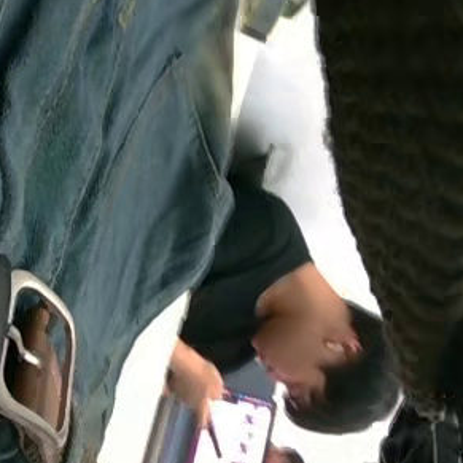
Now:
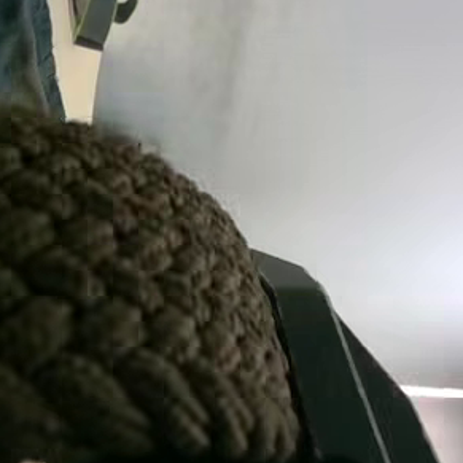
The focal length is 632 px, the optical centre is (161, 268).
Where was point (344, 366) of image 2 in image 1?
on the gripper
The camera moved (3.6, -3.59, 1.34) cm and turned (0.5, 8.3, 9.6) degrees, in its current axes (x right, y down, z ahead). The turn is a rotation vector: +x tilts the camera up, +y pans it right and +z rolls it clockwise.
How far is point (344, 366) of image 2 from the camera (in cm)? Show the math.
In image 1: it moves with the camera, so can't triangulate
Depth by eye ≈ 6.5 cm
